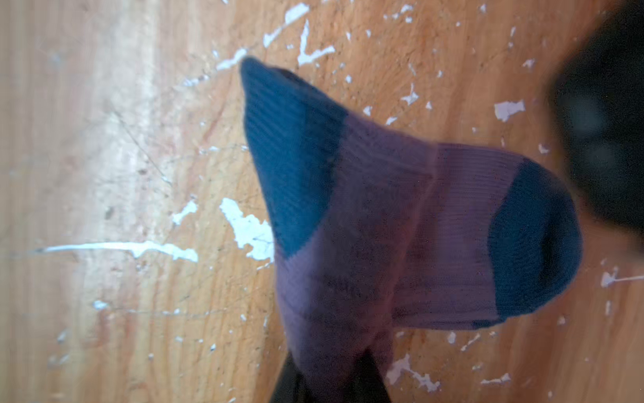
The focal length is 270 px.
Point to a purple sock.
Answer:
(368, 226)

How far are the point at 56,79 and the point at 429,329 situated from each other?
0.620 feet

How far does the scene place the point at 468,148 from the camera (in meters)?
0.130

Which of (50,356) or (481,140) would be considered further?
(481,140)

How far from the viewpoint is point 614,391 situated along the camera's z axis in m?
0.199

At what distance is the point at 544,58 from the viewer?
0.133 meters

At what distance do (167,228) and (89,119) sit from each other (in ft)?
0.145

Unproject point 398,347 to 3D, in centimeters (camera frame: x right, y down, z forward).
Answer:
(4.1, 7.2, 14.3)

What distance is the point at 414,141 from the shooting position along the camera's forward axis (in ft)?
0.395

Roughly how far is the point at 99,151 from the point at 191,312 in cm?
6.7

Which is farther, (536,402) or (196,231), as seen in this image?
(536,402)

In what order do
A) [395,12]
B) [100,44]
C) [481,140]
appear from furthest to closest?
[481,140] → [395,12] → [100,44]

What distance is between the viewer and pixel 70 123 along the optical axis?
9.3cm

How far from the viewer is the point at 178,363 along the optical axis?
0.117 meters

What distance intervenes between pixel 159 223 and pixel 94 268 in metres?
0.027

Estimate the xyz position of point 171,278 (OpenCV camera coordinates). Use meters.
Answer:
(-0.060, 0.029, 0.110)

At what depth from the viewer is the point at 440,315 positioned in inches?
5.59

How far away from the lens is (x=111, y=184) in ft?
0.325
